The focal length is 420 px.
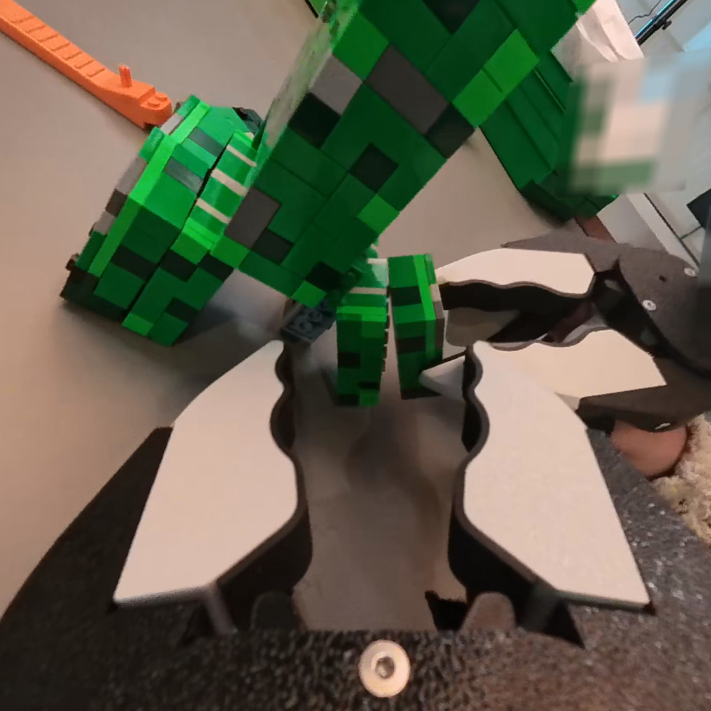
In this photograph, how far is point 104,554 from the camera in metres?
0.067

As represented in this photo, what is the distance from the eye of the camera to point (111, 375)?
0.133 meters

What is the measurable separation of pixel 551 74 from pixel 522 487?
68.4 centimetres

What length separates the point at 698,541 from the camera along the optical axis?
0.064m

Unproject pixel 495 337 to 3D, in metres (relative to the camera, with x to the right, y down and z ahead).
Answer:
(0.072, -0.009, 0.212)

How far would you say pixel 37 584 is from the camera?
63mm

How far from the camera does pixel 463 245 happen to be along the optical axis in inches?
14.69

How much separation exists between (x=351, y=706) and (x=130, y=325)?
0.129 meters

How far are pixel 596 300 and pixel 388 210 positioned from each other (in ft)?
0.436

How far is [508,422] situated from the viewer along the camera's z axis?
0.091 m

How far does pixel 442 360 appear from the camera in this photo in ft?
0.495

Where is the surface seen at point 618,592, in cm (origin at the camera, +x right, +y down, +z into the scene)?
(3.8, 3.4, 5.7)

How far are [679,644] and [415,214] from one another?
32.6 cm

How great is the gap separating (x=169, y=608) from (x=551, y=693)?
50 millimetres

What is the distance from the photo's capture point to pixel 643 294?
0.573 feet

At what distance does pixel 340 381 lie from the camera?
0.511 ft

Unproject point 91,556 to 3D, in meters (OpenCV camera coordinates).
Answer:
(-0.040, 0.031, 0.066)
